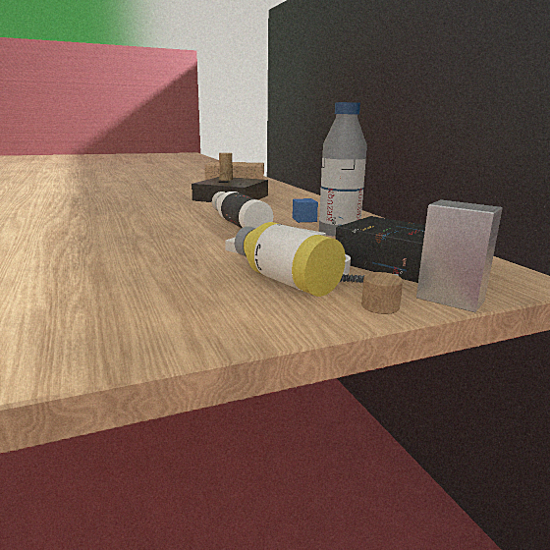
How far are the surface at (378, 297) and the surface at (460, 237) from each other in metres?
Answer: 0.078 m.
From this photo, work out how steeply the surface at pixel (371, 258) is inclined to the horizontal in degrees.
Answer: 90 deg.
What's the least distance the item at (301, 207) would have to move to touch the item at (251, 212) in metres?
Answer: 0.058 m.
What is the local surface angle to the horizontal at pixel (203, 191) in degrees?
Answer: 90 deg.
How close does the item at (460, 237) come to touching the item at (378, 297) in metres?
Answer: 0.024 m.
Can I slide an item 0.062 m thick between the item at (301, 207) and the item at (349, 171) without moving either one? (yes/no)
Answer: No.
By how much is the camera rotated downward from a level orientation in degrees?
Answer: 20 deg.
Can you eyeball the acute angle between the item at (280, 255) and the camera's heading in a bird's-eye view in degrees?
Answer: 42 deg.
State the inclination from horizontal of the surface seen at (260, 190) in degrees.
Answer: 90 deg.
